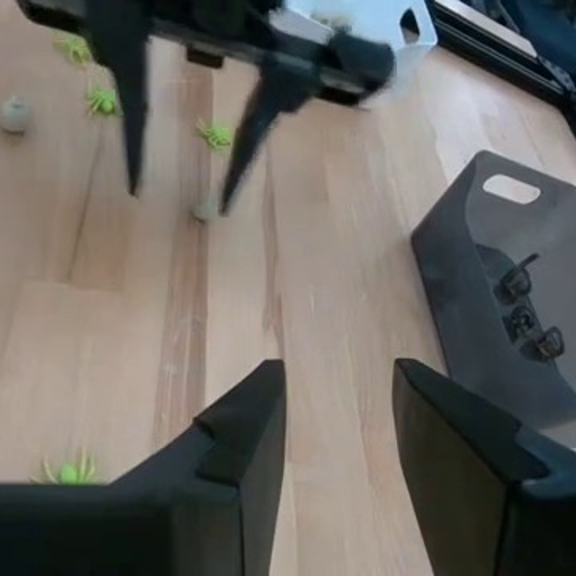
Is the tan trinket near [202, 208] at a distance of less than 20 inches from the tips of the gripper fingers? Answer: yes
